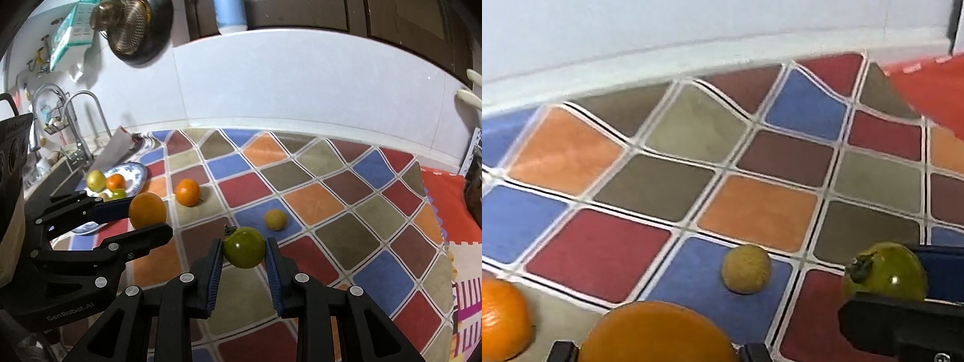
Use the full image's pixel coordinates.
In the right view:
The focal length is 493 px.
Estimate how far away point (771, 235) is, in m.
0.30
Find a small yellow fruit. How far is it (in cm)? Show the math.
Position in the image: (746, 268)
Opposite edges: (720, 269), (771, 269)
Size in pixels = 771 − 720 = 51 px
Physical size ≈ 2.6 cm
Depth = focal length × physical size / size in pixels = 493 × 2.6 / 51 = 25.1 cm
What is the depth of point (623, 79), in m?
0.39
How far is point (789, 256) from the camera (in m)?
0.29
